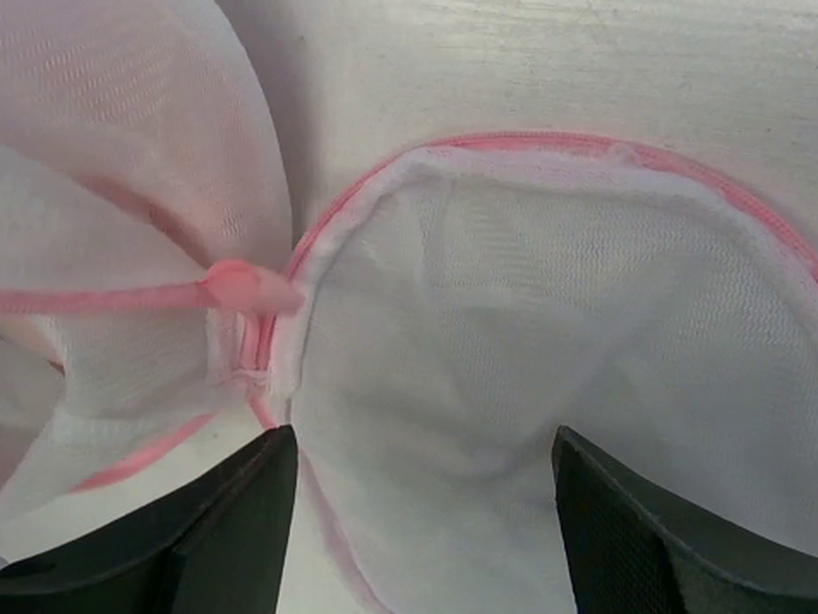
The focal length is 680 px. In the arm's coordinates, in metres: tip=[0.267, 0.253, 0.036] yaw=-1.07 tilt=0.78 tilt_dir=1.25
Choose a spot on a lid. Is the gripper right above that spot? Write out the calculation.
Lid: pixel (506, 287)
Going straight down, the gripper lands at: (476, 390)
Error right in the picture ≈ 0.007 m
Error up in the picture ≈ 0.027 m
Picture right, in the arm's axes = (cos(yaw), sin(yaw)) = (cos(-1.07), sin(-1.07)) = (0.480, -0.877)
Picture up, in the arm's axes = (-sin(yaw), cos(yaw)) = (0.877, 0.480)
Move = error right × picture right + error up × picture up = 0.007 × (0.480, -0.877) + 0.027 × (0.877, 0.480) = (0.027, 0.007) m
New position = tip + move = (0.267, 0.253) + (0.027, 0.007) = (0.294, 0.260) m
Length of the move = √(0.027² + 0.007²) = 0.028 m
Lined up (within 0.02 m)? 0.028 ≥ 0.02, so no
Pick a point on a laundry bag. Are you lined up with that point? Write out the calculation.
Laundry bag: pixel (72, 158)
Going straight down, the gripper lands at: (476, 390)
Error right in the picture ≈ -0.057 m
Error up in the picture ≈ 0.057 m
Picture right, in the arm's axes = (cos(yaw), sin(yaw)) = (cos(-1.07), sin(-1.07)) = (0.480, -0.877)
Picture up, in the arm's axes = (-sin(yaw), cos(yaw)) = (0.877, 0.480)
Move = error right × picture right + error up × picture up = -0.057 × (0.480, -0.877) + 0.057 × (0.877, 0.480) = (0.023, 0.077) m
New position = tip + move = (0.267, 0.253) + (0.023, 0.077) = (0.290, 0.330) m
Length of the move = √(0.023² + 0.077²) = 0.080 m
Lined up (within 0.02 m)? 0.080 ≥ 0.02, so no
